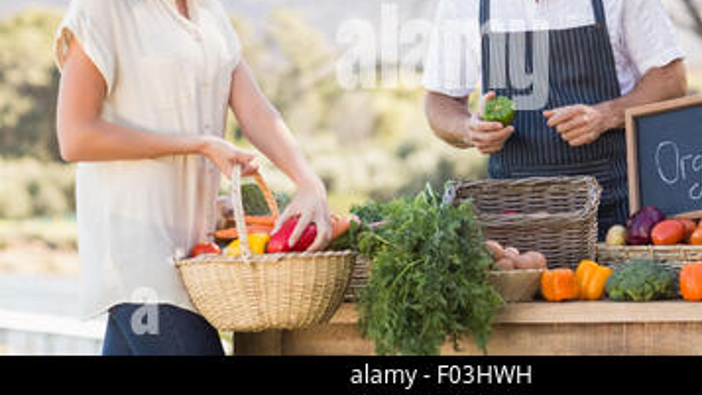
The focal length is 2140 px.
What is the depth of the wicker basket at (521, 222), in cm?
440.0
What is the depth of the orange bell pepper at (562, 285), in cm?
403.0
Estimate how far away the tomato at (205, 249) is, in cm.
386.2
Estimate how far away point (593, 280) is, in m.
4.082
